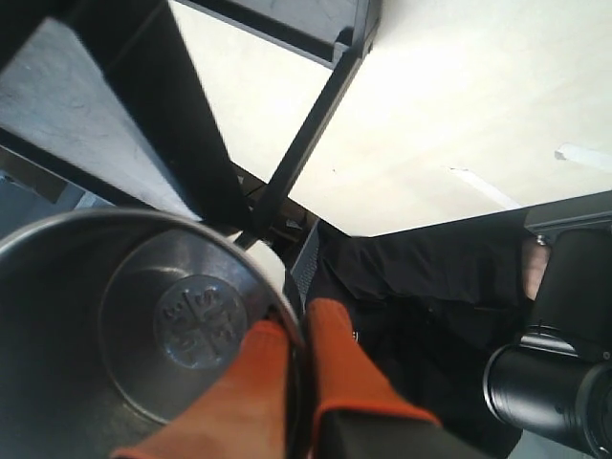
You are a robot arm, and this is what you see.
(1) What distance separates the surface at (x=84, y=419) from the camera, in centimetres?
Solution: 13.3 centimetres.
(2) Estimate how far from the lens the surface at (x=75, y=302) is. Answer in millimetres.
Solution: 130 millimetres.
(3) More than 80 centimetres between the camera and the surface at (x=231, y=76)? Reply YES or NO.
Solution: NO.
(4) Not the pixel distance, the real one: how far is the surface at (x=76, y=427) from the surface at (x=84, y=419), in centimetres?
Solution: 0.3 centimetres.
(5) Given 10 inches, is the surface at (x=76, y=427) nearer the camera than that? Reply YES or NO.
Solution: YES.
